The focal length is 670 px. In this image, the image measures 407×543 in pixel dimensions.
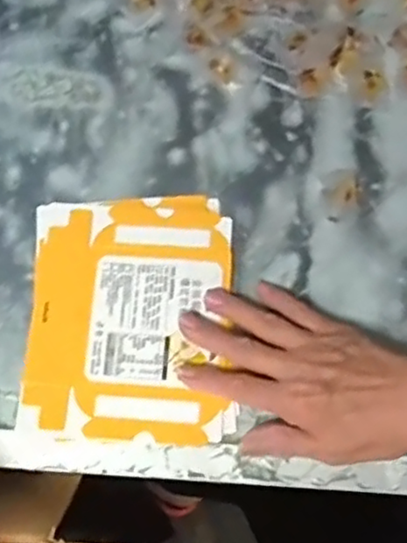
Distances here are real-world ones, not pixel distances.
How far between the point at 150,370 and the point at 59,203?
0.147 metres

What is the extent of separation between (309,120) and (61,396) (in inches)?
11.26

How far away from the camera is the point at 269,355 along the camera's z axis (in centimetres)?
44.4

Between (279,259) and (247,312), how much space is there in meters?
0.056

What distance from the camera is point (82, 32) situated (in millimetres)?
565

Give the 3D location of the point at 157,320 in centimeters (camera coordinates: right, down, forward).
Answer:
(-3.2, 3.4, 47.6)

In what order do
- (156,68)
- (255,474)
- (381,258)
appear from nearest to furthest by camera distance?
(255,474)
(381,258)
(156,68)

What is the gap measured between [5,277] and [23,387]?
8.5 cm

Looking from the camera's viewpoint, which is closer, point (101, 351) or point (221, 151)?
point (101, 351)

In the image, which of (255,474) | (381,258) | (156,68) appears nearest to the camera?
(255,474)

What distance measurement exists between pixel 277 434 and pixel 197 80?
0.948 feet

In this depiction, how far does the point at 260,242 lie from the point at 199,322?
0.083 m

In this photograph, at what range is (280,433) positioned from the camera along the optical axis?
435 millimetres

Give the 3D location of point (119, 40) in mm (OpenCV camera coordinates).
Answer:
(-71, -194, 563)

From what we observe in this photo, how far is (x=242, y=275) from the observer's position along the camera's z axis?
492 mm

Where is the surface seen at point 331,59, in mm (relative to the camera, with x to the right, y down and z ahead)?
(100, -166, 532)

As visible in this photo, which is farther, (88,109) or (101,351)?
(88,109)

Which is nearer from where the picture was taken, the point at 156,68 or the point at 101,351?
the point at 101,351

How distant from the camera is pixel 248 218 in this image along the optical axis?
508mm

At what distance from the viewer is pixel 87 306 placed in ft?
1.570

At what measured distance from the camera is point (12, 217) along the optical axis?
1.662ft

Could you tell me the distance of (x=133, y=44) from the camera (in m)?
0.561

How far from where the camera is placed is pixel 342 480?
44.1 centimetres
